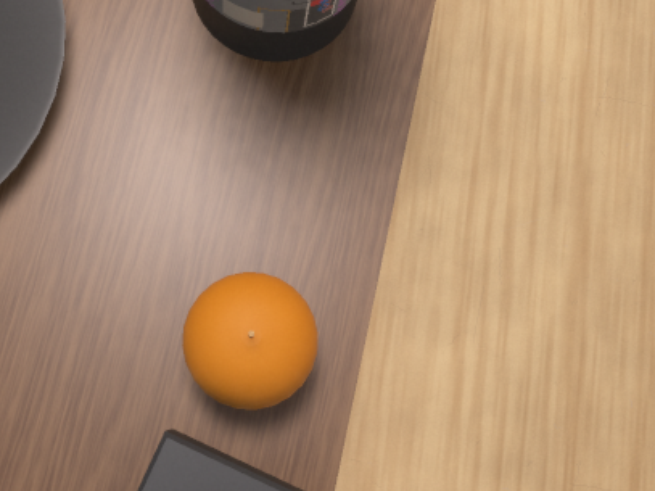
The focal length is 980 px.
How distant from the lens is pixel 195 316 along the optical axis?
0.425 metres

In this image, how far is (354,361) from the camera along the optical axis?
471 millimetres

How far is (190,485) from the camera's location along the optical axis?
15.81 inches

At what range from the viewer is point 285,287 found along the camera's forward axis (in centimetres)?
43.2

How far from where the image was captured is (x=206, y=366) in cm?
41.7

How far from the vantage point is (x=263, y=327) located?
16.32 inches

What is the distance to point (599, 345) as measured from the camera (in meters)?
0.486

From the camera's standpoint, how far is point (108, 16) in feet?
1.602
